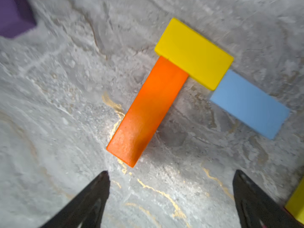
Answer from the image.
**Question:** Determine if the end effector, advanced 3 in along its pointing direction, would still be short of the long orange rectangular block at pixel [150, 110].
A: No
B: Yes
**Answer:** A

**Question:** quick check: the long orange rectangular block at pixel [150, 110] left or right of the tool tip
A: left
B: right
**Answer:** A

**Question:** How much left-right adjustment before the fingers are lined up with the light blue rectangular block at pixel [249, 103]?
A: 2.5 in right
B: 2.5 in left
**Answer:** A

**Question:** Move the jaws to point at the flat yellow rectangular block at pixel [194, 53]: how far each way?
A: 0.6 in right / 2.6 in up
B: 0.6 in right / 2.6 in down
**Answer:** A

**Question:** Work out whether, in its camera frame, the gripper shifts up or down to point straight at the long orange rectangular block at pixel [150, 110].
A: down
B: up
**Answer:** B

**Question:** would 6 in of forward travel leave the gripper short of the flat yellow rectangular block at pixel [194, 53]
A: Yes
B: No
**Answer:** B

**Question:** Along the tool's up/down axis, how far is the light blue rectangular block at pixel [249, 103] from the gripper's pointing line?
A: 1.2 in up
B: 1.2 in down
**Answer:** A

